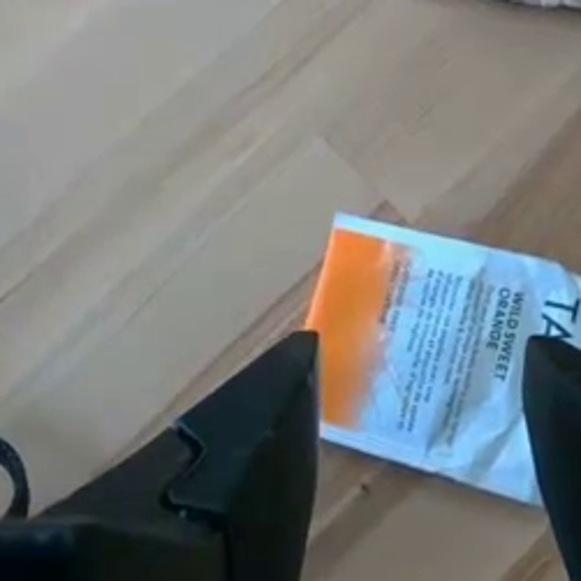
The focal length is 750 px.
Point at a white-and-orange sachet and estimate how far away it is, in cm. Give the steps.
Pixel: (443, 364)
Opposite edges: (409, 466), (475, 244)
Span in pixels = √((475 - 409)² + (466 - 244)²) = 232 px
Real span ≈ 6.5 cm
Depth = focal length · real span / span in pixels = 750 · 6.5 / 232 = 21.0 cm
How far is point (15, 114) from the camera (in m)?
0.245
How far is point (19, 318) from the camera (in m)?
0.228
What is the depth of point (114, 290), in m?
0.228
